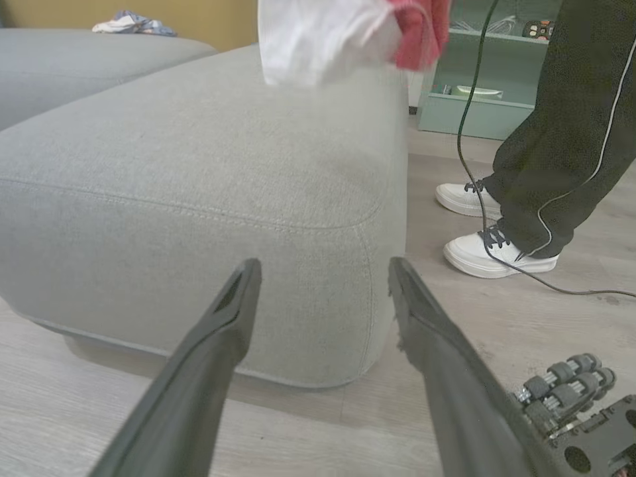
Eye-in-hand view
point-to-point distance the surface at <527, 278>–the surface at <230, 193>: 73.4 cm
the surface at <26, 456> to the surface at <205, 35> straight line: 126.7 cm
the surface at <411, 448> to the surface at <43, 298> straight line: 52.6 cm
